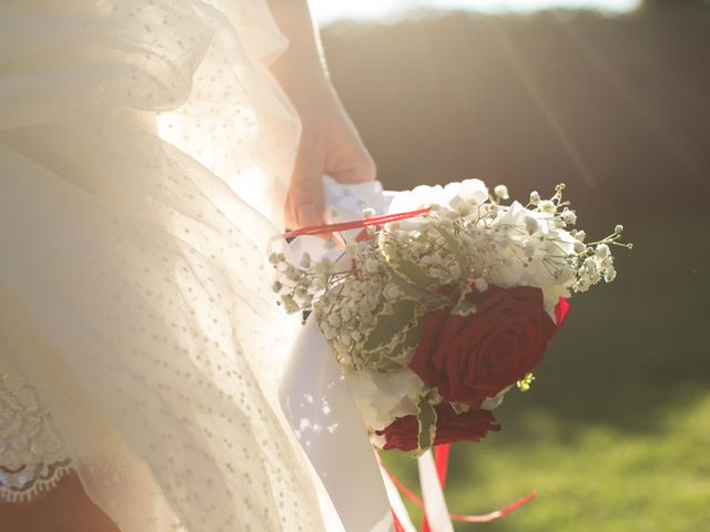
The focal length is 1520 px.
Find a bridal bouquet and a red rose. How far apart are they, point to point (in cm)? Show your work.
Bridal bouquet: at (444, 303), depth ≈ 93.1 cm
Red rose: at (485, 344), depth ≈ 90.9 cm
Gap across the image ≈ 3.3 cm
Depth gap = 93.1 - 90.9 = 2.2 cm
Distance = √(gap across the image² + depth gap²) = √(3.3² + 2.2²) = 4.0 cm
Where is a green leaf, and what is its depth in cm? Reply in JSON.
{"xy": [426, 421], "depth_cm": 94.5}
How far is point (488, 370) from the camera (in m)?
0.918
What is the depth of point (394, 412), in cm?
95.9
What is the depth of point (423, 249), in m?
0.940
